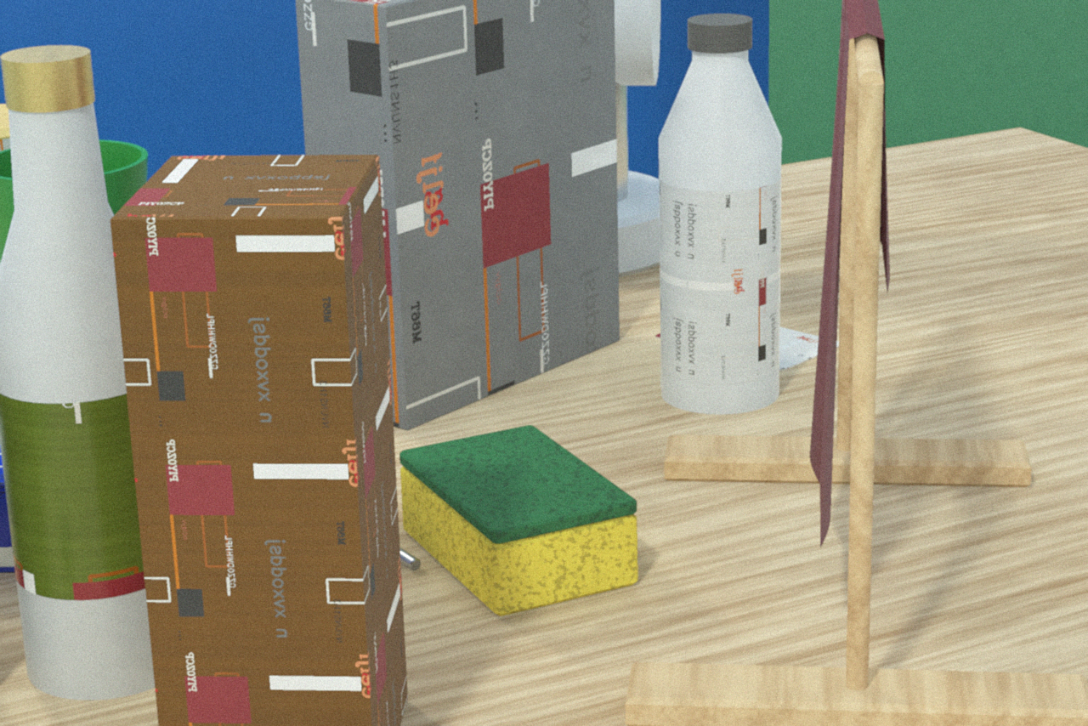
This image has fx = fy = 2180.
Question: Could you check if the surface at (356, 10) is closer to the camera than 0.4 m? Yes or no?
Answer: No.

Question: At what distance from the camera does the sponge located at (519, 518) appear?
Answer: 0.845 m.

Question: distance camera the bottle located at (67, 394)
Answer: 0.753 m.

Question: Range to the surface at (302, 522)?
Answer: 0.681 m.

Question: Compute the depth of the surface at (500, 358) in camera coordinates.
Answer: 1.082 m.

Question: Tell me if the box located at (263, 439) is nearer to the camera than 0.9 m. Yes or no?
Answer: Yes.

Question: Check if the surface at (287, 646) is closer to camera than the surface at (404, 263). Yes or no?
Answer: Yes.

